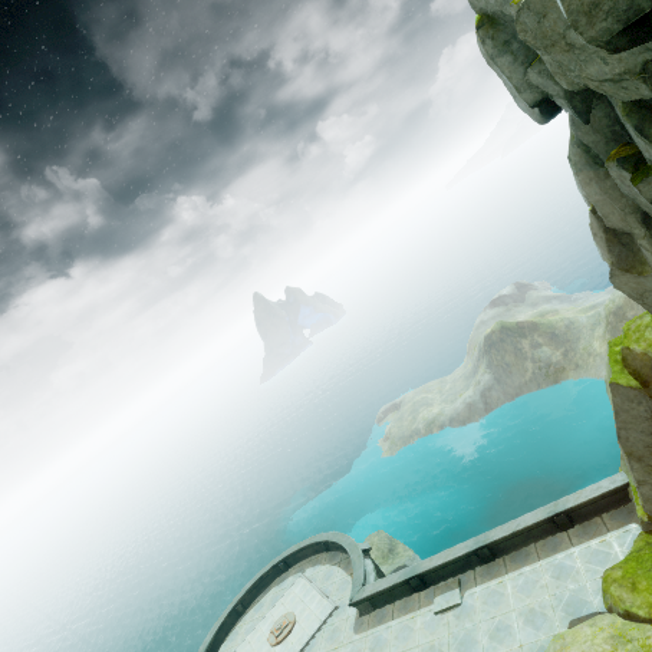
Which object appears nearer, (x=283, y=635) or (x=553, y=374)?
(x=283, y=635)

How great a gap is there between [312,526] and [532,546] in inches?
2021

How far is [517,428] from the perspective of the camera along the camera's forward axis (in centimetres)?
5241

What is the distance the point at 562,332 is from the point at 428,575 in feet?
127

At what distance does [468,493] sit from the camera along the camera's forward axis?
1976 inches

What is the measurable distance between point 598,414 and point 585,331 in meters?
10.0

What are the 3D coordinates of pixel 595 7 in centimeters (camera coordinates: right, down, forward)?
(323, -382, 533)

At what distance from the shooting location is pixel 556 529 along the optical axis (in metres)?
20.5

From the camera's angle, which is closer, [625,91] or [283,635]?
[625,91]

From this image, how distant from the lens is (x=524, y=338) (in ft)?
180

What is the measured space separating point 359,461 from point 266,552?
74.0 ft

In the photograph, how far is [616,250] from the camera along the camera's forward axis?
14190 millimetres

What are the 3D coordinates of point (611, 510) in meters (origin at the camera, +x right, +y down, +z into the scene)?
(11.62, 7.45, 19.59)

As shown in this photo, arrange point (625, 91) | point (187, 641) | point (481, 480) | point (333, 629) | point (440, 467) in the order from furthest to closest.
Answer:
point (187, 641) > point (440, 467) > point (481, 480) > point (333, 629) > point (625, 91)

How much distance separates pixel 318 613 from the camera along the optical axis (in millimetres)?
26307

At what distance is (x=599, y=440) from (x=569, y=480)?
15.3 ft

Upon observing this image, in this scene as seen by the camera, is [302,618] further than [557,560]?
Yes

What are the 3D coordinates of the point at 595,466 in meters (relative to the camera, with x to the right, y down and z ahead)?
(24.01, 12.32, 42.52)

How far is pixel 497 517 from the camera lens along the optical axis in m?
47.2

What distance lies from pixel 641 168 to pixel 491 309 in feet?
208

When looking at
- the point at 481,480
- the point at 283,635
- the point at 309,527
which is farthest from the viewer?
the point at 309,527

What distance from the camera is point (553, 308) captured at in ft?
211

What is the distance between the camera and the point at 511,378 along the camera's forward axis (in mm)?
54814
